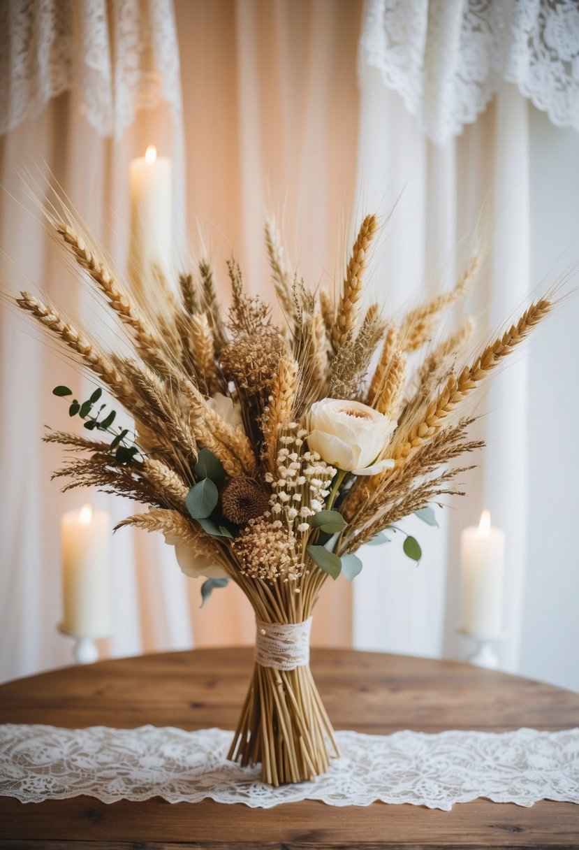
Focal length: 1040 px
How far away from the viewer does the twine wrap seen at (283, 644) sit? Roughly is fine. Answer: about 87cm
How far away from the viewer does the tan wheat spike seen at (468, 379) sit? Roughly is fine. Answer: about 80cm
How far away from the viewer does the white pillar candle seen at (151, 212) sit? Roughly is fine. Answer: about 115cm
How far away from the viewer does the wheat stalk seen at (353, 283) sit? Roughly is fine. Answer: about 82cm
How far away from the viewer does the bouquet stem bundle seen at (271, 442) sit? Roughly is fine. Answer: about 81cm
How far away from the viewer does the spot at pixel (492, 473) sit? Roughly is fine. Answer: about 140cm
